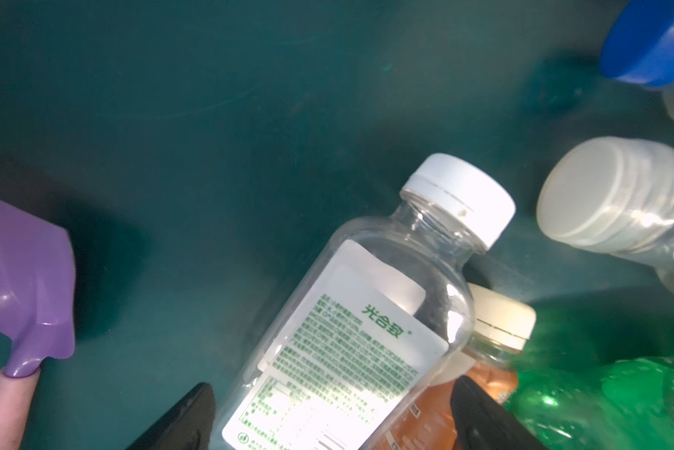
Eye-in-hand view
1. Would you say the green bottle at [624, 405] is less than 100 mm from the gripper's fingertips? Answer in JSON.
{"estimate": false}
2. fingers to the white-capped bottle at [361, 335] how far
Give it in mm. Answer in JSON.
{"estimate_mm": 23}
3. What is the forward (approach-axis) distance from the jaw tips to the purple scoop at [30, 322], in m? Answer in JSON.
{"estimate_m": 0.050}
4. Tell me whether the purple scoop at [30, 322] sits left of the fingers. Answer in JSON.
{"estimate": true}
